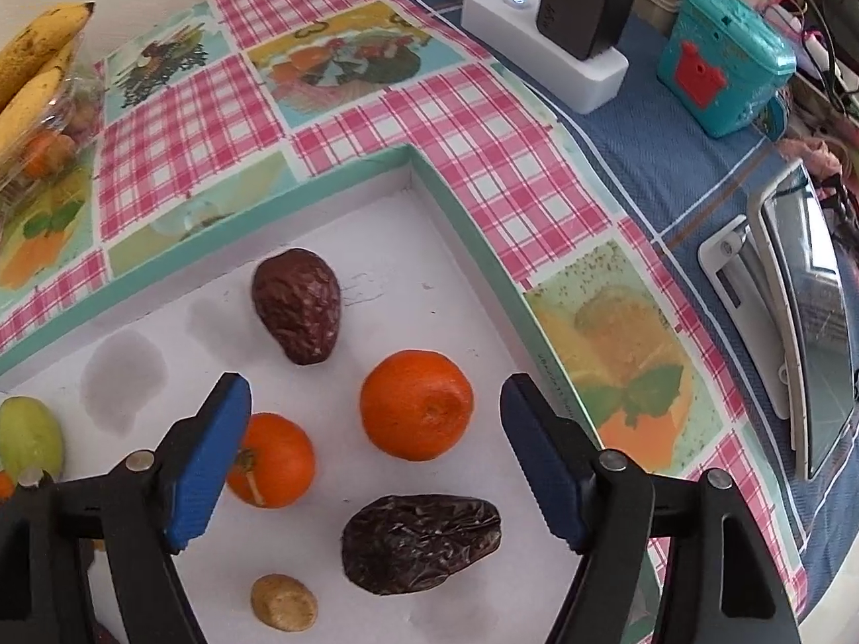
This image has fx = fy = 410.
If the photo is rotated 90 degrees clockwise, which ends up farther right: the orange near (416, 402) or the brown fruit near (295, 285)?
the brown fruit

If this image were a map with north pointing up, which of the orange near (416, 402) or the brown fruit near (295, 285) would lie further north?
the brown fruit

